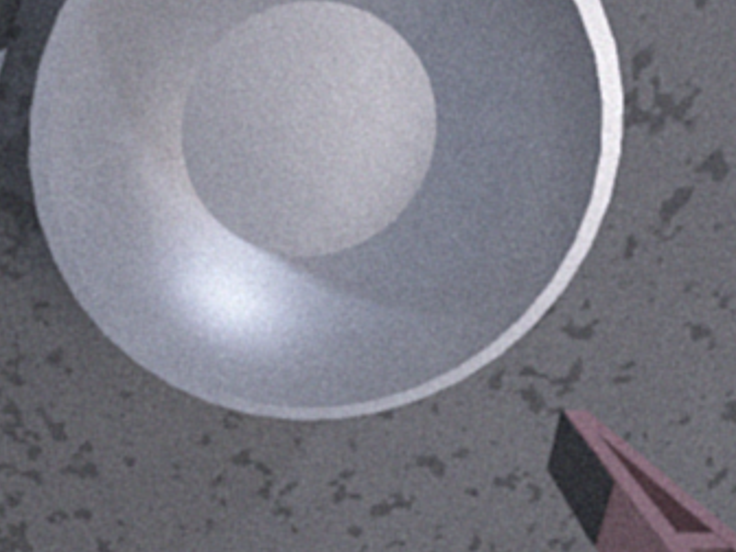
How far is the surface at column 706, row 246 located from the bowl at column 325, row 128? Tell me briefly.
Somewhere around 0.097 metres.
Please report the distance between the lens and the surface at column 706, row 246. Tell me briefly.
About 0.188 metres from the camera.
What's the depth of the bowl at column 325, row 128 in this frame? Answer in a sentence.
It's 0.157 metres away.
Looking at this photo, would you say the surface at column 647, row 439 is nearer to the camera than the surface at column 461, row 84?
nope
